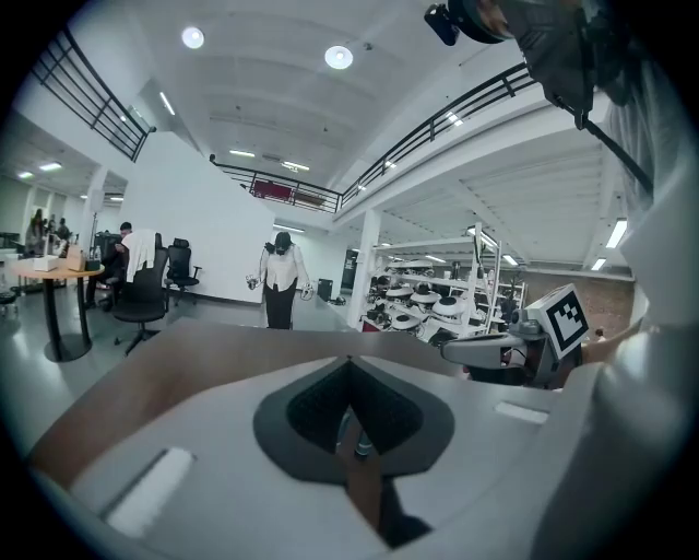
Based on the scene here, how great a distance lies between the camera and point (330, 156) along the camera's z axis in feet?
19.018

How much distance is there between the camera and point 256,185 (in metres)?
4.277

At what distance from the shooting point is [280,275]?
183.5 cm

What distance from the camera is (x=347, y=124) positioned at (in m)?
3.994

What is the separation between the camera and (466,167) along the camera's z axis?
131.1cm

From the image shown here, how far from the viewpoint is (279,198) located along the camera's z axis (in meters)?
4.685

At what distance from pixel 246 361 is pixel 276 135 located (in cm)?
737.1

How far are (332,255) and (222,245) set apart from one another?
3.863 m

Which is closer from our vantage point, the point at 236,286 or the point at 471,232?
the point at 471,232

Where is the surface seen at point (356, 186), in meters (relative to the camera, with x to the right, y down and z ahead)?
(0.278, -2.653, 4.618)

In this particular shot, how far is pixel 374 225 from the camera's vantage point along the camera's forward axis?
9.958 ft

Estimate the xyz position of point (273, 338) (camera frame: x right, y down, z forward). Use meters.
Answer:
(-0.291, 0.252, 0.595)

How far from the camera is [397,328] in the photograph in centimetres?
208.2

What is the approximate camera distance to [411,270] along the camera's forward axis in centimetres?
208.9

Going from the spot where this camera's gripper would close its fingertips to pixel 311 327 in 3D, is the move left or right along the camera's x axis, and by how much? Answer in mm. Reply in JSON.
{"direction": "left", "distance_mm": 638}

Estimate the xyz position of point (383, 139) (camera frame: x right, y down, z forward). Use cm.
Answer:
(103.3, -382.5, 384.6)

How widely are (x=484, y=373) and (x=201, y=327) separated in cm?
82.4

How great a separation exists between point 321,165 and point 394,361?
7.974 m

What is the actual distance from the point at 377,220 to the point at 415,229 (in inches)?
67.99

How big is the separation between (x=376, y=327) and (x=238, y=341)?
239.4cm

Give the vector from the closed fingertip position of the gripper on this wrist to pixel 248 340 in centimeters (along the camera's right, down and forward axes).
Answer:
(-36.9, 18.8, 41.7)

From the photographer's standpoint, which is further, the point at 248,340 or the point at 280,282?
the point at 280,282

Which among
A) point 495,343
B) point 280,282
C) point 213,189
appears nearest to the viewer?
point 495,343

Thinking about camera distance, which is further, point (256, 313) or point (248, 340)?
point (256, 313)

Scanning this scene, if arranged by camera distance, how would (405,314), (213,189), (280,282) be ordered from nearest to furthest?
1. (280,282)
2. (405,314)
3. (213,189)

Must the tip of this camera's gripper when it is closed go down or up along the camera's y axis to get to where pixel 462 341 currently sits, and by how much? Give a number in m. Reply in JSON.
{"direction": "down", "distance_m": 0.034}

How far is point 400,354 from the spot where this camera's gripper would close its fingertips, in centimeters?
64.4
